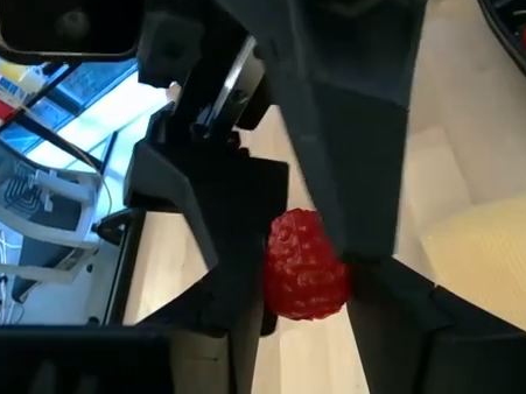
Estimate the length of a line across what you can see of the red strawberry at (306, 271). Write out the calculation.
Physical span ~ 2.7 cm
Edge pixels: (306, 210), (306, 318)
Apparent span = 318 - 210 = 108 px
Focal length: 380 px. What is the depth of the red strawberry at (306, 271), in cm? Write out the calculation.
Depth = focal length * physical span / apparent span = 380 * 2.7 / 108 = 9.5 cm
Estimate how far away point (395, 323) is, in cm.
6.9
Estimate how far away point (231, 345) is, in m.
0.06
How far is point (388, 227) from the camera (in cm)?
7.0
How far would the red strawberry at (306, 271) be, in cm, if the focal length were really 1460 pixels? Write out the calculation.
Depth = focal length * physical span / apparent span = 1460 * 2.7 / 108 = 36.5 cm
